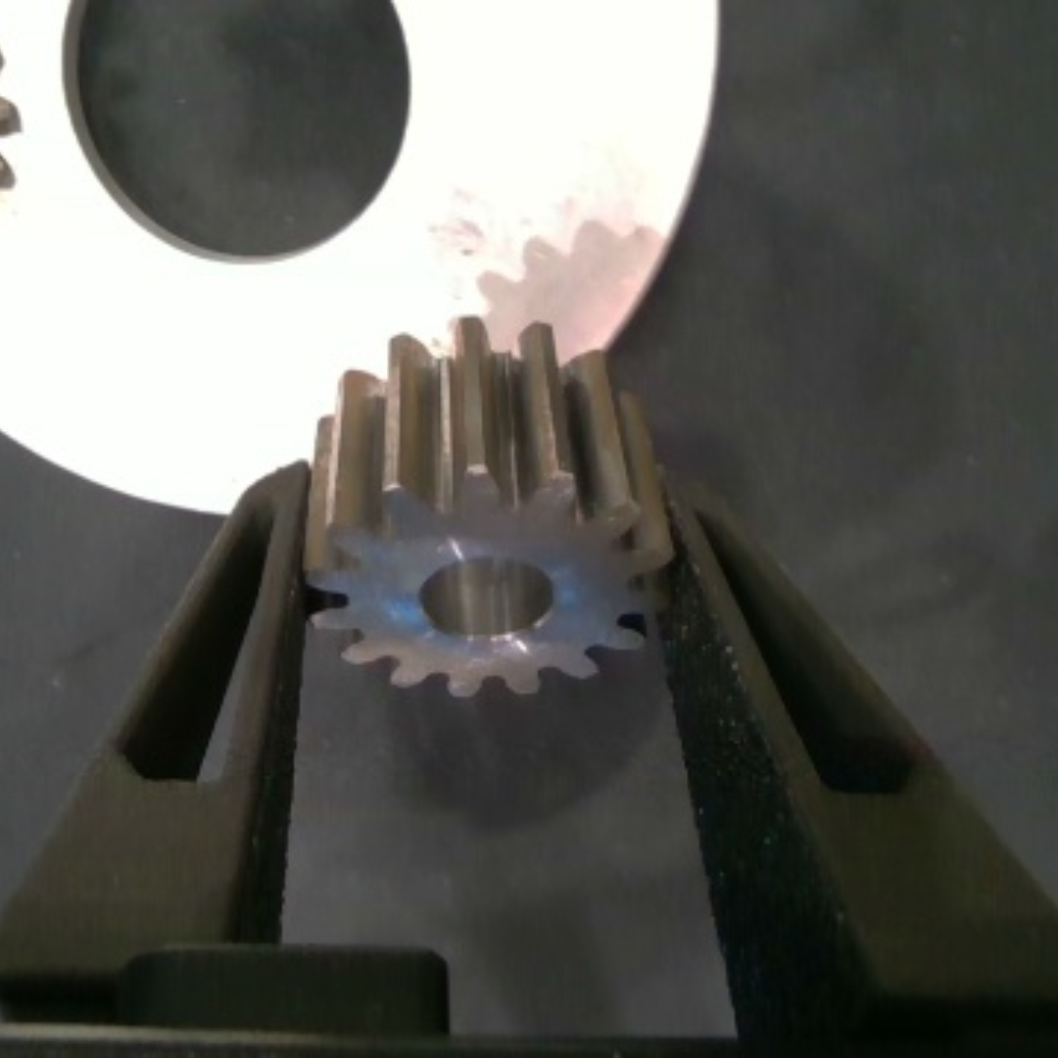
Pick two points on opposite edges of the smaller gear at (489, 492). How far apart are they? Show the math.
Actual span ~ 4.1 cm
Edge pixels: (489, 348), (489, 677)
Span in the image = 677 - 348 = 329 px
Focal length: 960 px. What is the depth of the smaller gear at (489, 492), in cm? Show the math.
Distance = focal length * actual span / span in the image = 960 * 4.1 / 329 = 12.0 cm
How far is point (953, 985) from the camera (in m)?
0.062
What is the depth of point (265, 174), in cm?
15.0
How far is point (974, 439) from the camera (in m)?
0.171
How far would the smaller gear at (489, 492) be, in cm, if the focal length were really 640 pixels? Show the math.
Distance = focal length * actual span / span in the image = 640 * 4.1 / 329 = 8.0 cm
